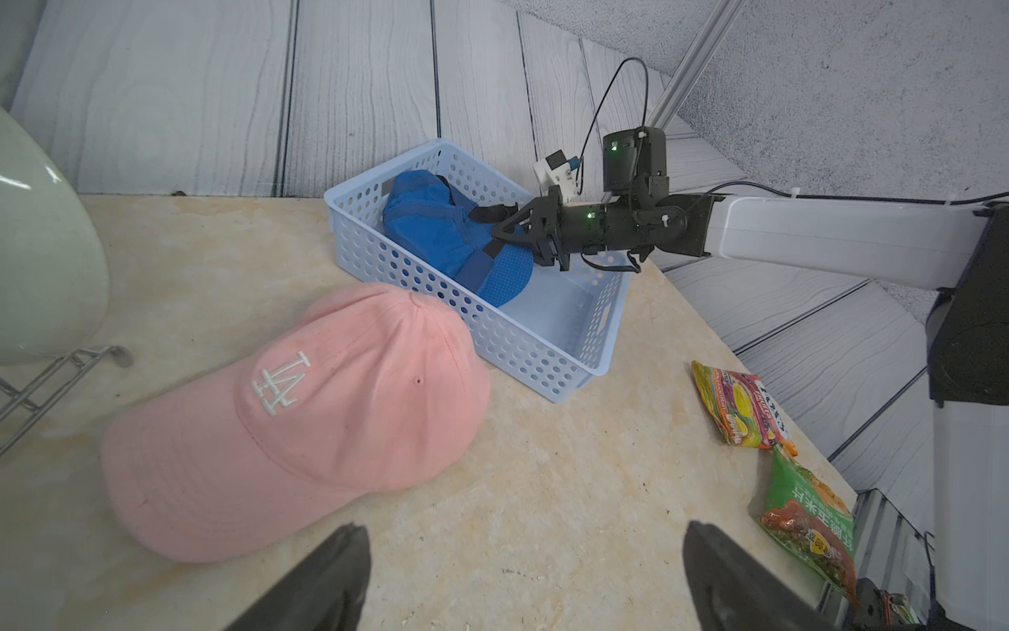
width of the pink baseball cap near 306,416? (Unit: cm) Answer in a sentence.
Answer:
The width of the pink baseball cap near 306,416 is 12.3 centimetres.
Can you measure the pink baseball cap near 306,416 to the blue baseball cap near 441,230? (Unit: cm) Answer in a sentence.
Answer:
The straight-line distance between the pink baseball cap near 306,416 and the blue baseball cap near 441,230 is 26.4 centimetres.
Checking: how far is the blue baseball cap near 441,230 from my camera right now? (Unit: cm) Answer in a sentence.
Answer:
The distance between the camera and the blue baseball cap near 441,230 comes out to 42.7 centimetres.
